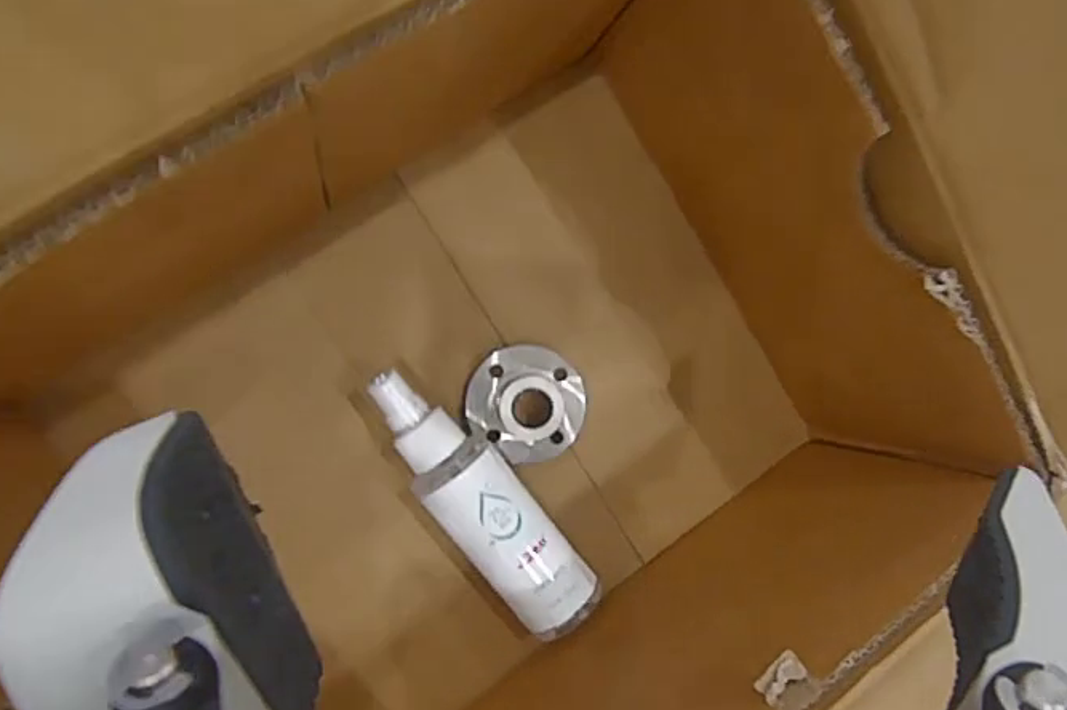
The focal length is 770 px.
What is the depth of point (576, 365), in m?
0.370
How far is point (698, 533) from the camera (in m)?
0.392
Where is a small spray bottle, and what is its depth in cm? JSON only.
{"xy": [463, 485], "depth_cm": 32.5}
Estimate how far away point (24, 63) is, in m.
0.133
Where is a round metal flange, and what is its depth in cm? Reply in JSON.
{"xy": [527, 397], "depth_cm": 35.6}
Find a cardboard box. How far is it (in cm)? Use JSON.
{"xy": [235, 5], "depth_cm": 15.2}
